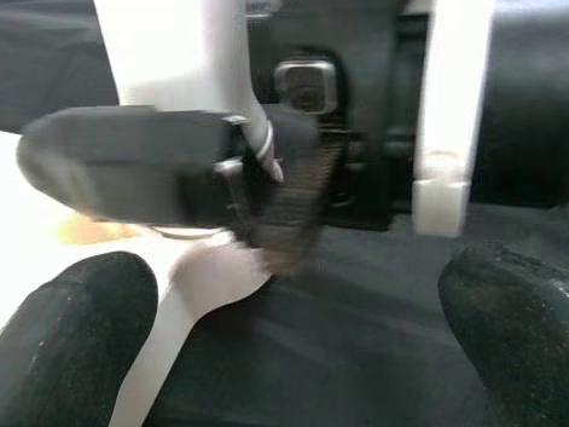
I'd like the distance from the camera to the spot at pixel (x=218, y=57). Use inches. Reply in plain English.
The camera is separated from the spot at pixel (x=218, y=57) by 3.9 inches.
I'd like the distance from the camera to the spot at pixel (x=373, y=30). Use inches. Reply in plain English.
The camera is separated from the spot at pixel (x=373, y=30) by 3.7 inches.
I'd like the distance from the camera to the spot at pixel (x=547, y=84). Use inches. Reply in plain English.
The camera is separated from the spot at pixel (x=547, y=84) by 3.5 inches.
I'd like the distance from the camera to the spot at pixel (x=372, y=334). Use inches. Reply in plain English.
The camera is separated from the spot at pixel (x=372, y=334) by 6.0 inches.
